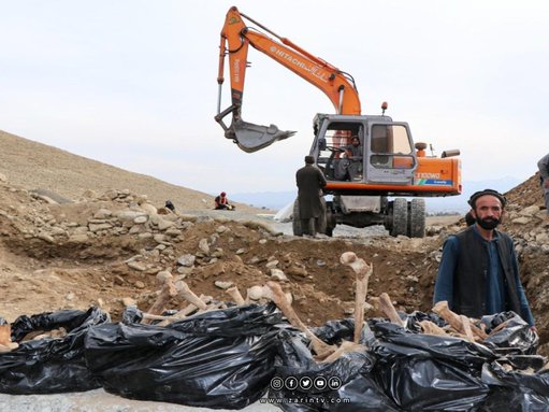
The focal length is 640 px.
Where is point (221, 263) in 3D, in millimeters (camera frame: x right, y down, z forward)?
(-695, 755, 8504)

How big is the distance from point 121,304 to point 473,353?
556 cm

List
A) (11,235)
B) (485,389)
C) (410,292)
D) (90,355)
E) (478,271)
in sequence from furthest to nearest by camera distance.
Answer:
(11,235) → (410,292) → (478,271) → (90,355) → (485,389)

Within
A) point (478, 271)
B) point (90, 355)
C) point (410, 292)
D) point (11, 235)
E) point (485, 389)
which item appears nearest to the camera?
point (485, 389)

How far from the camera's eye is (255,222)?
36.6ft

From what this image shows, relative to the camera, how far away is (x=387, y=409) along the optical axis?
8.62 ft

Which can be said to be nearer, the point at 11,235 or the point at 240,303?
the point at 240,303

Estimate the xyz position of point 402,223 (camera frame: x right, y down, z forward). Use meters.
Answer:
(2.27, 0.30, 11.22)

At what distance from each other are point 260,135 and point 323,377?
9.00m

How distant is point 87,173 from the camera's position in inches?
1272

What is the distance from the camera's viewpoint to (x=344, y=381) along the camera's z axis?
2704 mm

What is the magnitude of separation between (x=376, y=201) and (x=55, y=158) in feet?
87.6

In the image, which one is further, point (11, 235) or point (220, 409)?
point (11, 235)

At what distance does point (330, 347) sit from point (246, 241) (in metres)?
7.12

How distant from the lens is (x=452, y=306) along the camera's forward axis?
3.92 m

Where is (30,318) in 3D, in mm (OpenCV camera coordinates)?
(-1407, 652, 3760)

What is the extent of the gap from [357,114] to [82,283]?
5.56 m

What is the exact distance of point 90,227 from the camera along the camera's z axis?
1111 cm

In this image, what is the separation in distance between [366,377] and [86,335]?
1.37m

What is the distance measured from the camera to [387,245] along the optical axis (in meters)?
10.2

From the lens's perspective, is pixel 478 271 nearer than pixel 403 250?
Yes

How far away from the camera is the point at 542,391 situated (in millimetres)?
2539

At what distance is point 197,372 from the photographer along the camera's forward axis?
2.93 metres
